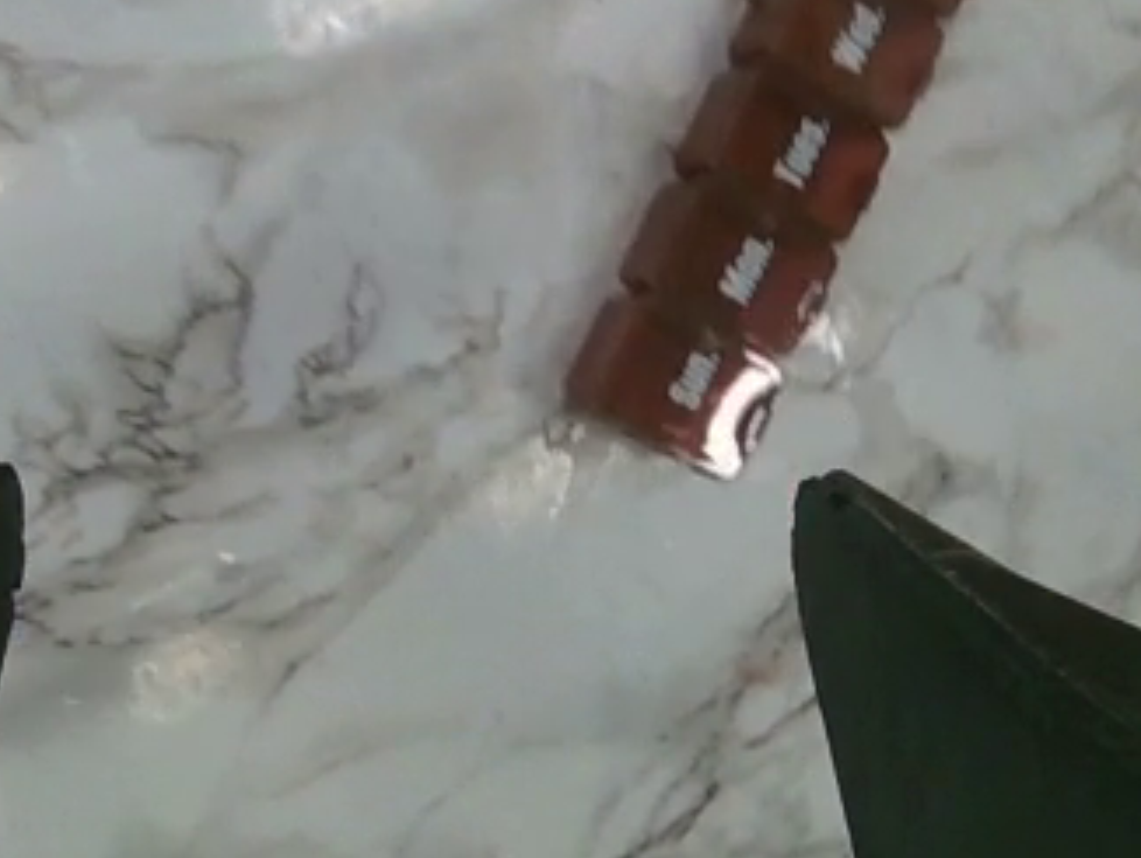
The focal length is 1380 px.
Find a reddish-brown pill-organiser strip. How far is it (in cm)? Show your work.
Pixel: (782, 155)
Opposite edges: (751, 3), (924, 86)
Size in the image = √((924 - 751)² + (86 - 3)²) = 192 px
Real size ≈ 4.3 cm
Distance from the camera = focal length × real size / size in the image = 1380 × 4.3 / 192 = 30.9 cm
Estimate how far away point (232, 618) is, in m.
0.287
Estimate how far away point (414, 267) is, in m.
0.295
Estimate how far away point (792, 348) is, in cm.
29.7
